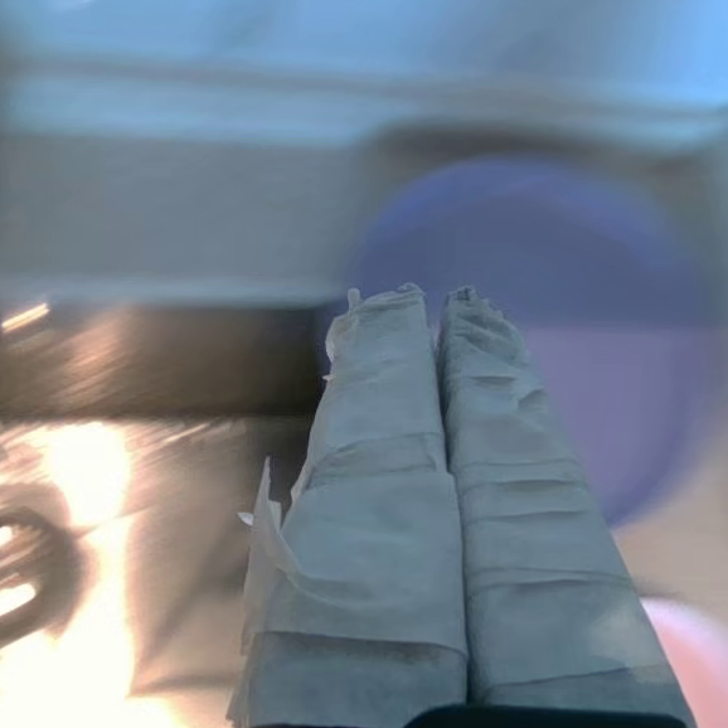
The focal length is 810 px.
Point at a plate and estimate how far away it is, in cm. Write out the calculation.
Position in the image: (548, 287)
Endpoints: (431, 173), (705, 431)
Apparent size = √((705 − 431)² + (431 − 173)²) = 376 px
True size ≈ 20.1 cm
Depth = focal length × true size ÷ apparent size = 810 × 20.1 ÷ 376 = 43.3 cm
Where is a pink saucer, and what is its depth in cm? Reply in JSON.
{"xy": [712, 690], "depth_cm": 38.7}
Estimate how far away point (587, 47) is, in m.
0.39
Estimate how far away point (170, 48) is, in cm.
35.8
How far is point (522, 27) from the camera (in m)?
0.37
